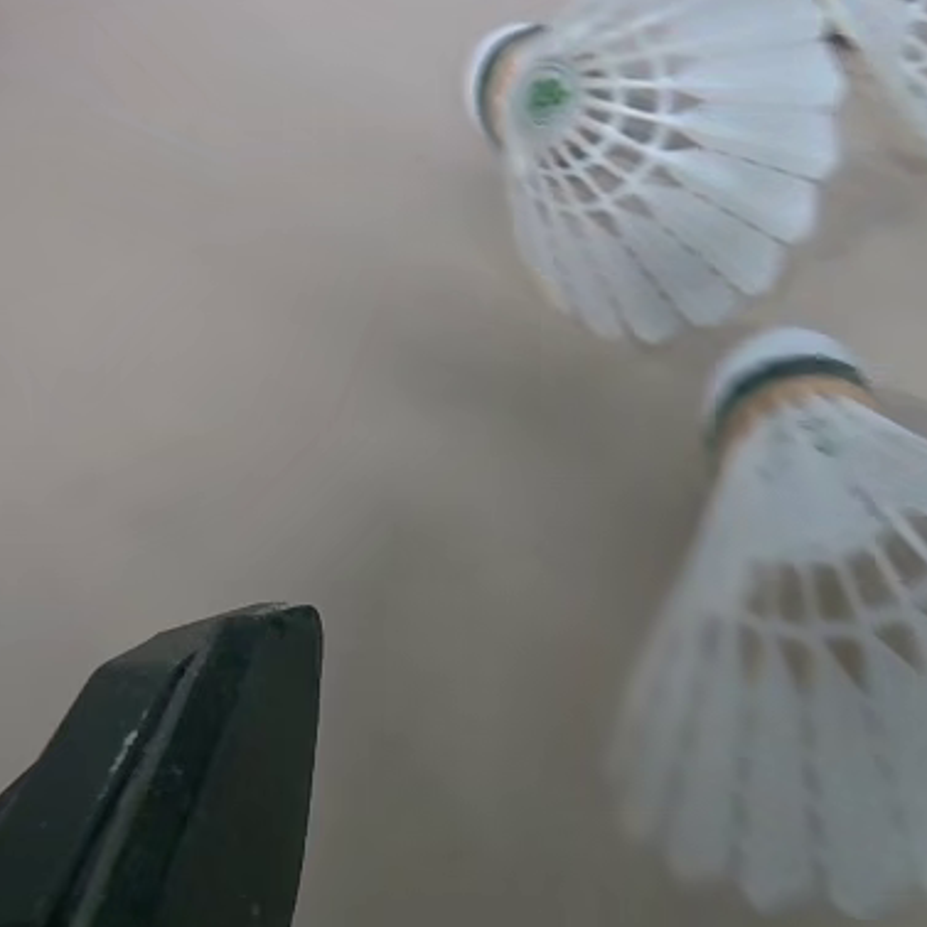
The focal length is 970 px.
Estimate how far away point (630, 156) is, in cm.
17.9
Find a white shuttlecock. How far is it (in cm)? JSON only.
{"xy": [800, 761], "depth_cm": 11.4}
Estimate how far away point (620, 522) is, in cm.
14.9
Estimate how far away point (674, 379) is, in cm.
16.7
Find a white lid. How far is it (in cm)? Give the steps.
Pixel: (778, 345)
Edge pixels: (706, 389), (835, 342)
Size in pixels = √((835 - 706)² + (389 - 342)²) = 137 px
Physical size ≈ 2.1 cm
Depth = focal length × physical size / size in pixels = 970 × 2.1 / 137 = 14.9 cm
